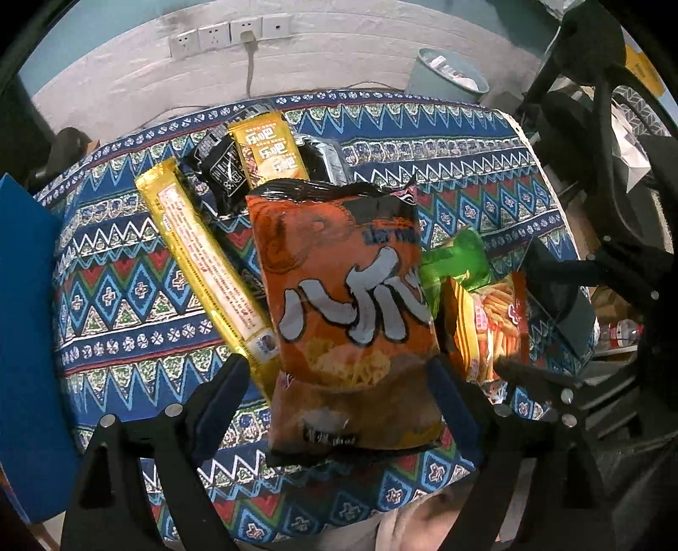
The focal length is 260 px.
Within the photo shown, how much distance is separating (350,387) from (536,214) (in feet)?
1.052

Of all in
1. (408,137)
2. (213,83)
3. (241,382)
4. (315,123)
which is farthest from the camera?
(213,83)

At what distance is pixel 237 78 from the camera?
0.555 metres

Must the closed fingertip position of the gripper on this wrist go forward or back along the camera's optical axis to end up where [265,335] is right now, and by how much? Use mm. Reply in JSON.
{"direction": "forward", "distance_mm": 25}

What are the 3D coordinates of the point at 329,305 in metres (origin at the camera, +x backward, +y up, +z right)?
(-0.112, -0.008, -0.003)

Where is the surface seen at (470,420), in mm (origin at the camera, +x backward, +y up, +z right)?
(-66, -42, 42)

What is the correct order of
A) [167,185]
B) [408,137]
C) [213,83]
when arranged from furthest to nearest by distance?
[213,83] > [408,137] > [167,185]

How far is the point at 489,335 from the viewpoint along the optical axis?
0.444 ft

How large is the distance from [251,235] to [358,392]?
0.497 ft

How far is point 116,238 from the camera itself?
0.162 meters

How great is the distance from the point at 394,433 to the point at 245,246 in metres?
0.170

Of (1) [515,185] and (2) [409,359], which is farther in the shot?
(1) [515,185]

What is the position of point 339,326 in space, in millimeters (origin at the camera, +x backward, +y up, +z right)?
(-110, -17, 1)

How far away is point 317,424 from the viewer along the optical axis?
0.103 metres

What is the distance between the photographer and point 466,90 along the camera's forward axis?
1.602 ft

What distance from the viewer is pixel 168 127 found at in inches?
7.43

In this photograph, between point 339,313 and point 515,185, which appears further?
point 515,185

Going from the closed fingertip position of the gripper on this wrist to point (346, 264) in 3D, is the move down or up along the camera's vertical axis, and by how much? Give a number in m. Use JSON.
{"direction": "up", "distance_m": 0.044}

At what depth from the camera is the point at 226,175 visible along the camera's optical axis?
0.586 feet

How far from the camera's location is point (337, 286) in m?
0.112

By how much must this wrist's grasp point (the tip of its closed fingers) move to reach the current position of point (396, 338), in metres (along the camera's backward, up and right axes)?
(0.022, 0.012, 0.025)

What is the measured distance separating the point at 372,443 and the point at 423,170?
0.839 ft

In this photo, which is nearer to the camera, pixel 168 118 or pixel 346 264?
pixel 346 264

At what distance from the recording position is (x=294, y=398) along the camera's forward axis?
109 mm

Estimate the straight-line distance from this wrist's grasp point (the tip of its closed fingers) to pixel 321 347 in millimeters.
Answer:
23

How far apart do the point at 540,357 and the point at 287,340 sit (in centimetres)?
26.3

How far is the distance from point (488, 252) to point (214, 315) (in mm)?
257
